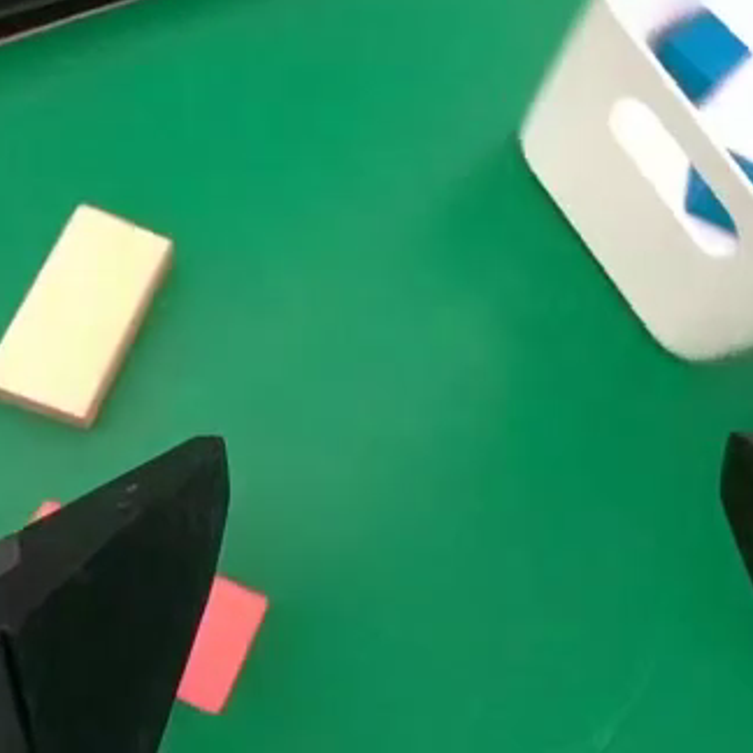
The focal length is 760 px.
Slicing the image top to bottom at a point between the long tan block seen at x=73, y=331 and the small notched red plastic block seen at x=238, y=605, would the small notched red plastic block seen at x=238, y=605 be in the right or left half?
Right
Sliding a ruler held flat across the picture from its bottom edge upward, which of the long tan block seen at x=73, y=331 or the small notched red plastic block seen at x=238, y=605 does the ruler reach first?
The small notched red plastic block
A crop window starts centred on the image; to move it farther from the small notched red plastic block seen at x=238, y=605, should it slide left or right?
Right
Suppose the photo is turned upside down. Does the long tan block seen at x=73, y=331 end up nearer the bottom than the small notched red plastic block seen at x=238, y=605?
Yes
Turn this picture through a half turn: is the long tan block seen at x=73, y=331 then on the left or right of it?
Right
